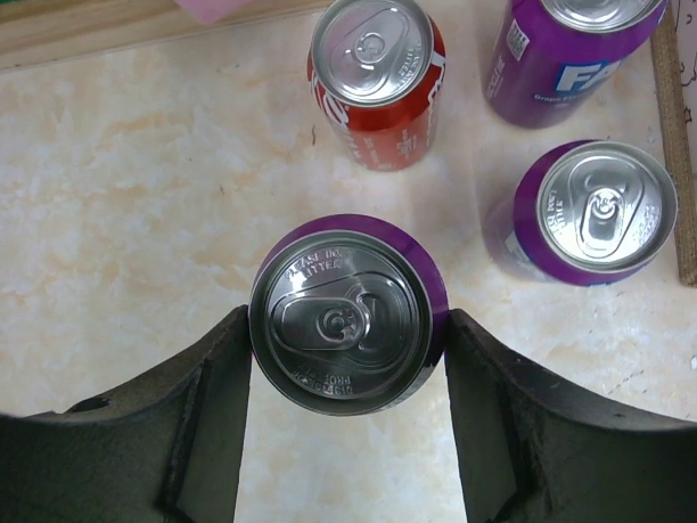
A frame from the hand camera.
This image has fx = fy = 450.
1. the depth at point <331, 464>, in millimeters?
roughly 309 millimeters
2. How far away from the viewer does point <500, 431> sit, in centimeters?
roughly 9 centimeters
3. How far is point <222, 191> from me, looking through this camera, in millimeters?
roughly 326 millimeters
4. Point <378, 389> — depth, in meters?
roughly 0.13 meters
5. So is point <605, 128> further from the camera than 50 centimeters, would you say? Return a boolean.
false
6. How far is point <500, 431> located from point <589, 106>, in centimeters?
roughly 27 centimeters
